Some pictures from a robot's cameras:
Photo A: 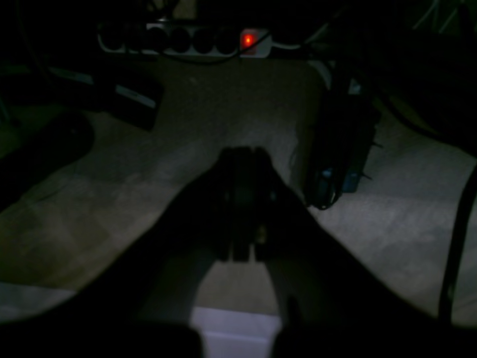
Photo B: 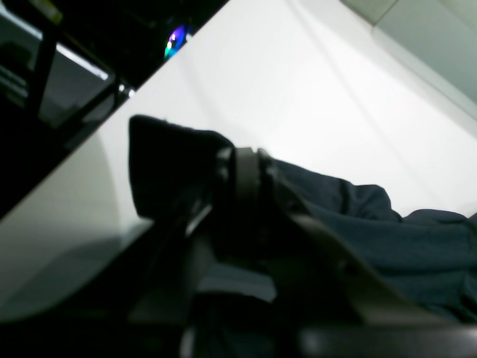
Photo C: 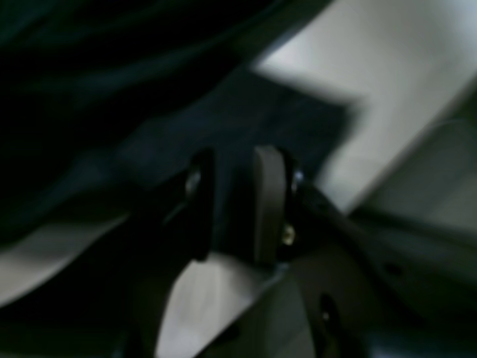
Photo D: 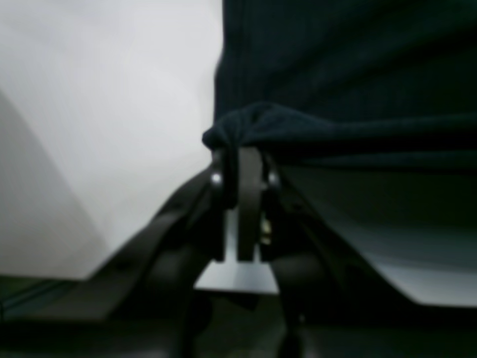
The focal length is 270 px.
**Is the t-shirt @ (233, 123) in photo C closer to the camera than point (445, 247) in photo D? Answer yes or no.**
Yes.

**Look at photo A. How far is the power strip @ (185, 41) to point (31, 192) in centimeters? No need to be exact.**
58 cm.

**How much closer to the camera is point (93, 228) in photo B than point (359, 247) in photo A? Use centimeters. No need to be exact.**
49 cm.

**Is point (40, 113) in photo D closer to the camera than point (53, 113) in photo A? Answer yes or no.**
Yes.

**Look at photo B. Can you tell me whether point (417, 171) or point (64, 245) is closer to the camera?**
Point (64, 245).

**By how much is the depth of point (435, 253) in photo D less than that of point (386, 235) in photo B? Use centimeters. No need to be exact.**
18 cm.

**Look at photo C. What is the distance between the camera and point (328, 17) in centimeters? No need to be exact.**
13 cm.

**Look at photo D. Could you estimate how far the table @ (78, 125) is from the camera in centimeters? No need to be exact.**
22 cm.

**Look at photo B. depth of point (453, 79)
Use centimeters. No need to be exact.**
64 cm.

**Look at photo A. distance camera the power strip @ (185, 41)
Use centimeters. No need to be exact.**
40 cm.

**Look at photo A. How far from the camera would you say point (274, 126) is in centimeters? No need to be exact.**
55 cm.

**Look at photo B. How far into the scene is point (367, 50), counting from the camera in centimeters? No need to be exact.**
58 cm.

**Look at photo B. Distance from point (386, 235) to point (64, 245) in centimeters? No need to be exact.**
35 cm.

